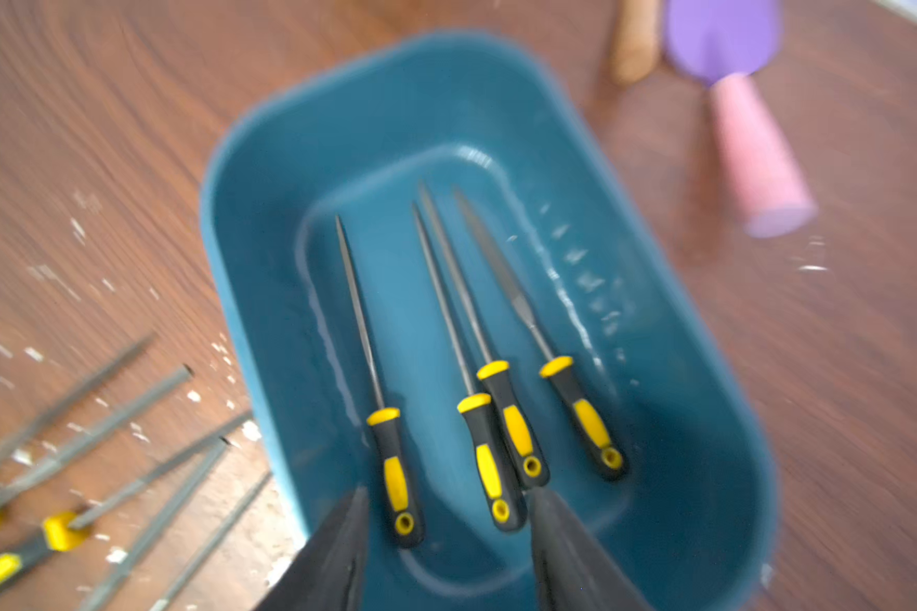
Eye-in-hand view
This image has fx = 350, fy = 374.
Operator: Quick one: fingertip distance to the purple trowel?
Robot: 0.336 m
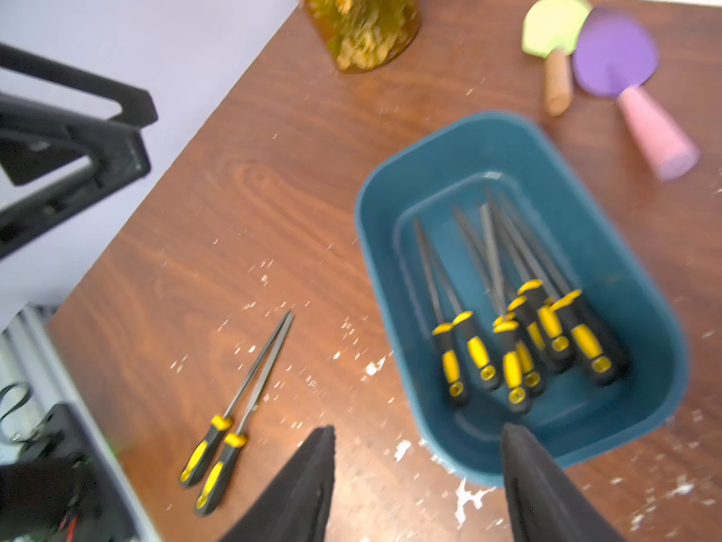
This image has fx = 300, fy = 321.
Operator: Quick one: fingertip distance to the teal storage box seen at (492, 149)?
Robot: 0.256 m
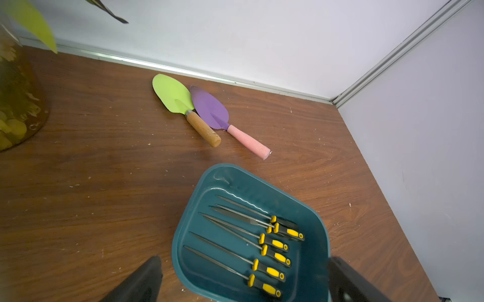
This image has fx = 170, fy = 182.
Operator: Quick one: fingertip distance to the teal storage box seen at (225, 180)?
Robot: 0.203 m
